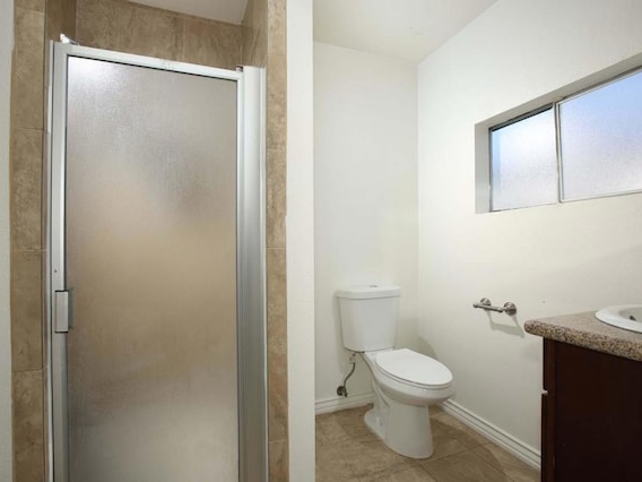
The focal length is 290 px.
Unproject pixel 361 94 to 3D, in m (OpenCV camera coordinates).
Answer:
(0.29, -1.09, 2.16)

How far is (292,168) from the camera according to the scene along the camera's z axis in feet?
3.95

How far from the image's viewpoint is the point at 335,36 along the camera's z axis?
6.57ft

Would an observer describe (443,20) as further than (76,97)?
Yes

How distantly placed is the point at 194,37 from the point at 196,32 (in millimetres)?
37

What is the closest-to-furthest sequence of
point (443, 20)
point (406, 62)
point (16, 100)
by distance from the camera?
point (16, 100) → point (443, 20) → point (406, 62)

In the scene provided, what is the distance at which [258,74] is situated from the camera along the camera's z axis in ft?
3.97

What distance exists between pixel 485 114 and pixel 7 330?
2504 mm

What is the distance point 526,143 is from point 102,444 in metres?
2.54

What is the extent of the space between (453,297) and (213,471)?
5.63 ft

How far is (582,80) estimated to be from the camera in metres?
1.40

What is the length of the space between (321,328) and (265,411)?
2.95ft

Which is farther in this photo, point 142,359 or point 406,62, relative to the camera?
point 406,62

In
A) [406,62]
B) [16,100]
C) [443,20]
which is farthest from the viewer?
[406,62]

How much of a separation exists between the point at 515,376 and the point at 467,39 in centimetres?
209

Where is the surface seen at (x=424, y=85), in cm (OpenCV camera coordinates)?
(80, -121, 229)

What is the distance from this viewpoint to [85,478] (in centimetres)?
102

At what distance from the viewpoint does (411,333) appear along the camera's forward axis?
232cm

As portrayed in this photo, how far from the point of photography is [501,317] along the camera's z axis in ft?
5.67

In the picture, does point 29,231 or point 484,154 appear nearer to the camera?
point 29,231

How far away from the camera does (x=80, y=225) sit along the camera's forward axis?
3.36 ft

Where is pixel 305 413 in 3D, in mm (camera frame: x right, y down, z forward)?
(-66, 723, 1217)

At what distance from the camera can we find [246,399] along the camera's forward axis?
3.92ft
